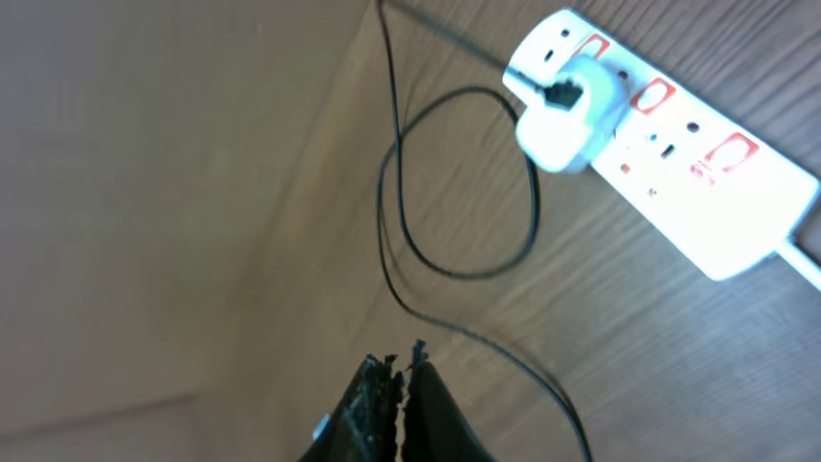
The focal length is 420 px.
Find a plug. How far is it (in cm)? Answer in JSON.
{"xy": [566, 126], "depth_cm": 25.2}
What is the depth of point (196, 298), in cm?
80.3
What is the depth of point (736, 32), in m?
0.235
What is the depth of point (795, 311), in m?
0.218
